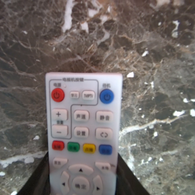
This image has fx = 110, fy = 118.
Q1. distance from camera to the remote control at [83, 118]? Give it in cm. Answer in a sentence.
A1. By my estimate, the remote control at [83, 118] is 7.0 centimetres from the camera.

Q2. In its own camera frame, must the tool tip rise or drop to point straight at the remote control at [83, 118]? Answer in a sentence.
A2. Pointing the TCP at the remote control at [83, 118] means moving it in the image up.

